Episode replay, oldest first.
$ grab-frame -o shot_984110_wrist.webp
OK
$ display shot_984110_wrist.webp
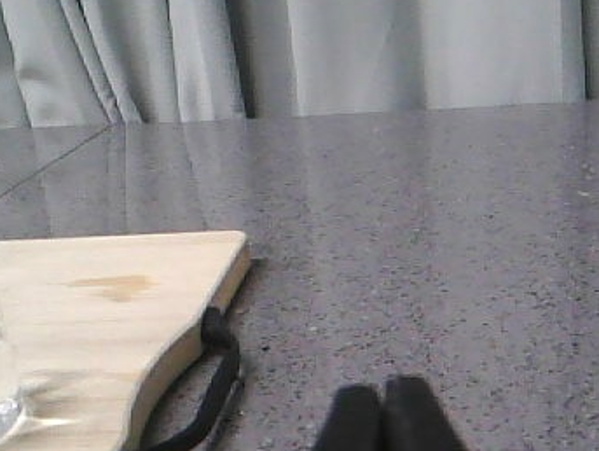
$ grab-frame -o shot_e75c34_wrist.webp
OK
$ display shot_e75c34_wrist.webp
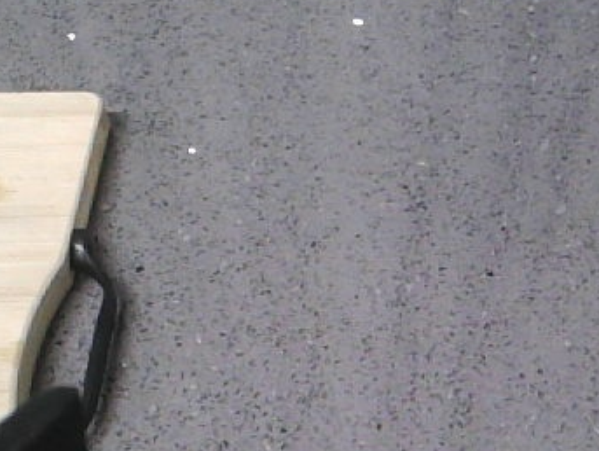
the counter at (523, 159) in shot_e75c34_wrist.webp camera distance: 15.6 inches.
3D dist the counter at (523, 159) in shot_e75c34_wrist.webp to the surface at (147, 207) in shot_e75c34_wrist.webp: 6.9 inches.
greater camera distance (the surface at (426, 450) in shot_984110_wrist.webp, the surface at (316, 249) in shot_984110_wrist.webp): The surface at (316, 249) in shot_984110_wrist.webp.
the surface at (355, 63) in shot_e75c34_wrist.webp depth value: 17.6 inches.
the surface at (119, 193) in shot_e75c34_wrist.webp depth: 15.6 inches.
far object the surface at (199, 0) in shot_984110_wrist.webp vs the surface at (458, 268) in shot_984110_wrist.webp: The surface at (199, 0) in shot_984110_wrist.webp.
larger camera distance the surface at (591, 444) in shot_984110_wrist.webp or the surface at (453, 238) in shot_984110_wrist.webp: The surface at (453, 238) in shot_984110_wrist.webp.
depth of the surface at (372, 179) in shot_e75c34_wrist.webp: 15.5 inches.
